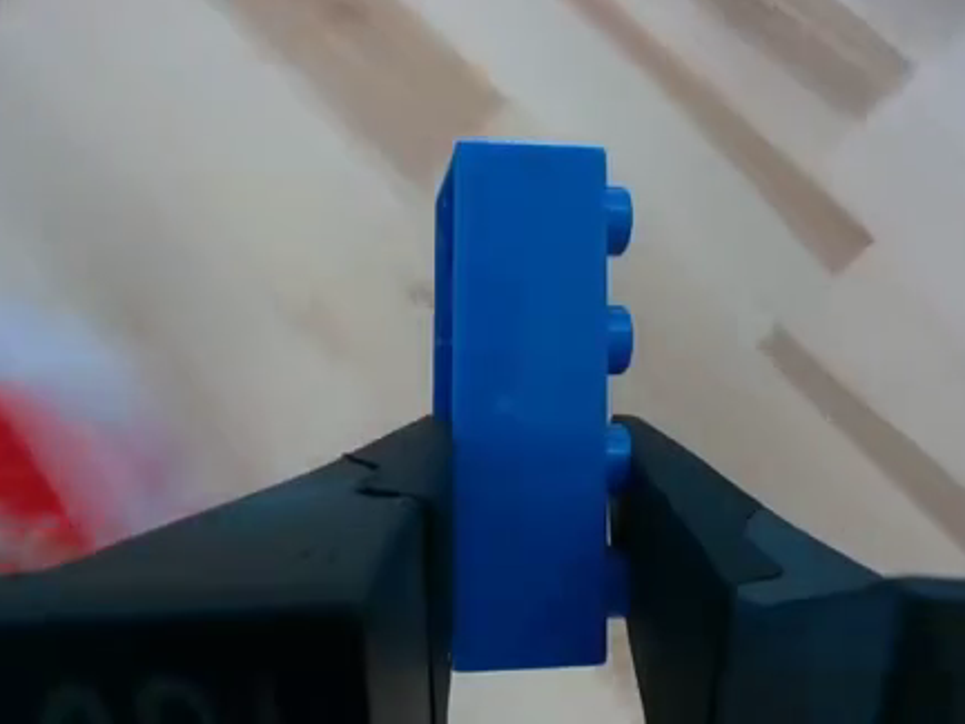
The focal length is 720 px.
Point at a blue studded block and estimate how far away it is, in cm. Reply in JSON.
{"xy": [524, 388], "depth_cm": 9.3}
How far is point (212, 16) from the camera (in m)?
0.224
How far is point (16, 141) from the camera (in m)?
0.228
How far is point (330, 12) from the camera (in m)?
0.220
